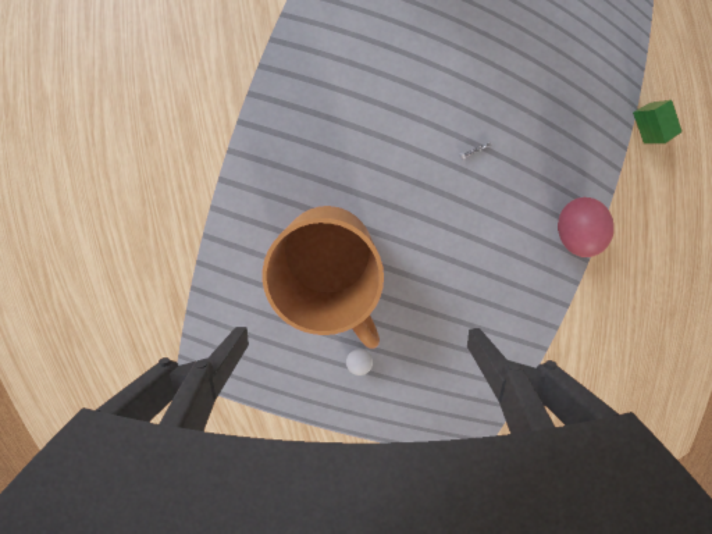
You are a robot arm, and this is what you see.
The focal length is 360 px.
Estimate how far from the lens the ball at pixel (359, 362) is. Give it in meters. Approx. 0.321 meters
Is the mug at pixel (326, 274) less than 0.62 meters away from where the picture was taken? Yes or no? Yes
What's the distance between the cube at pixel (658, 123) and the bolt at pixel (474, 150)? Give it in meters. Approx. 0.214 meters
The bolt at pixel (474, 150) — depth? Give it in meters. Approx. 0.295 meters
